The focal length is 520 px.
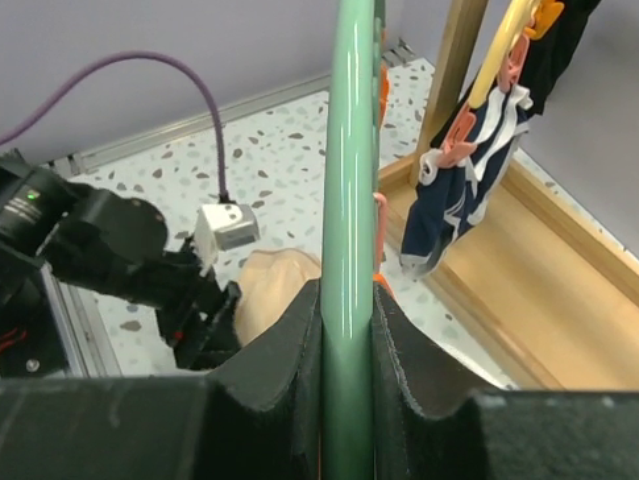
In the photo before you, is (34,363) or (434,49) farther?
(434,49)

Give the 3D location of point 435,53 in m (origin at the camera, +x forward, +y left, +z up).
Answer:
(0.979, -0.224, 0.359)

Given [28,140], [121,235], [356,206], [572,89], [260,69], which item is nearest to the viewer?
[356,206]

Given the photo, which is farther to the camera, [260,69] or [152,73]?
[260,69]

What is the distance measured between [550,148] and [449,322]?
1.159 feet

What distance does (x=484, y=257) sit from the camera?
2.404 ft

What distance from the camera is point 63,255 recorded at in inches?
16.05

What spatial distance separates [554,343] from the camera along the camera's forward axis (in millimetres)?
657

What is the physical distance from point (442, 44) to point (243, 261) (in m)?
0.384

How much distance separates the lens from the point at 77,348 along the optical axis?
0.651 meters

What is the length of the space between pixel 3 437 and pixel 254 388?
0.046m

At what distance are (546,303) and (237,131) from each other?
1.817ft

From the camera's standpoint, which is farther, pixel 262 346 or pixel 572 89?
pixel 572 89

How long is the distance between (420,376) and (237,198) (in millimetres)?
728

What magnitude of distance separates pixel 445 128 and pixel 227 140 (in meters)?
0.382

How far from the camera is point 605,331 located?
0.667 metres

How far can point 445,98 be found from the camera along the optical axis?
66.4 cm

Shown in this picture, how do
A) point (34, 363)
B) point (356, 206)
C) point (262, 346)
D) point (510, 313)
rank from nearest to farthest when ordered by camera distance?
point (262, 346) < point (356, 206) < point (34, 363) < point (510, 313)

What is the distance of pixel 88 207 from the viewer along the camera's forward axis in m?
0.404

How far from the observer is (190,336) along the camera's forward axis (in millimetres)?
509

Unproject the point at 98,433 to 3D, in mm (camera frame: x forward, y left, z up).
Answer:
(33, 14, -12)

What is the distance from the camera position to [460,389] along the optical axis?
7.6 cm

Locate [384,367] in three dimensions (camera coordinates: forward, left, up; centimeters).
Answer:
(9.0, -1.1, -2.2)
